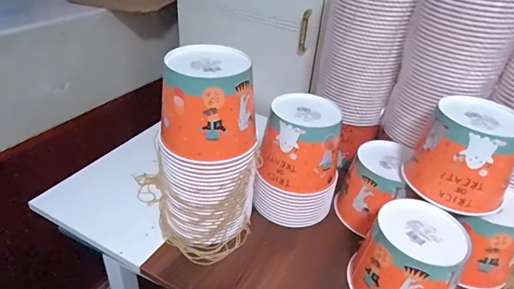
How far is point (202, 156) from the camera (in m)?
0.531
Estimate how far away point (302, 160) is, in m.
0.612
